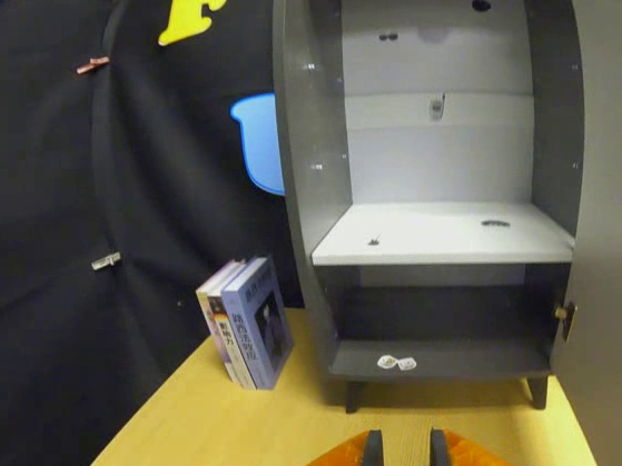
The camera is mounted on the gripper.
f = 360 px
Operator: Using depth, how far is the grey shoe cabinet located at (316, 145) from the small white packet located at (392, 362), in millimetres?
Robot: ~162mm
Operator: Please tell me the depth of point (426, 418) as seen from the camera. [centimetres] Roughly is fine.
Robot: ~21cm
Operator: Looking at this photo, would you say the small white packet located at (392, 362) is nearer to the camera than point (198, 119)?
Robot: yep
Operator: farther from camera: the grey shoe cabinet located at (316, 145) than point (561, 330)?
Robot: yep
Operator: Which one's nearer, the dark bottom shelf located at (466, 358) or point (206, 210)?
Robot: the dark bottom shelf located at (466, 358)
